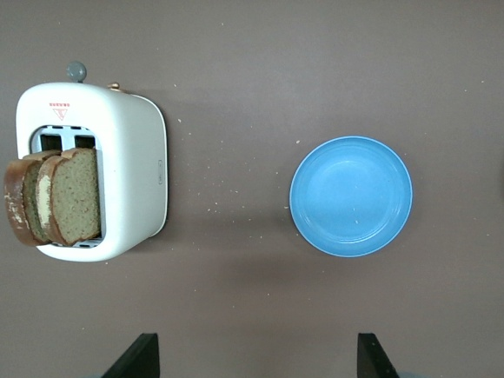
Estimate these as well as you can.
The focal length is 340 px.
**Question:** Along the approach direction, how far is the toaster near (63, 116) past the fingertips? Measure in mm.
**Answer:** 241 mm.

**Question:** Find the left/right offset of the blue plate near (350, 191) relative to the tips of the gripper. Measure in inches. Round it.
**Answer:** 5 in right.

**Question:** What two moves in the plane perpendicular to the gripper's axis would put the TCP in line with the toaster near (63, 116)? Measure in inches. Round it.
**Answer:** 10 in left and 6 in up.

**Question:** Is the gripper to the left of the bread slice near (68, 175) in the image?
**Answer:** Nope.

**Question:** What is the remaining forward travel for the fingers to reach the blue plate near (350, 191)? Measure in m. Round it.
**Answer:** 0.40 m.

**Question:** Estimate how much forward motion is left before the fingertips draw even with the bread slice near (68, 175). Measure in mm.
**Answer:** 210 mm.

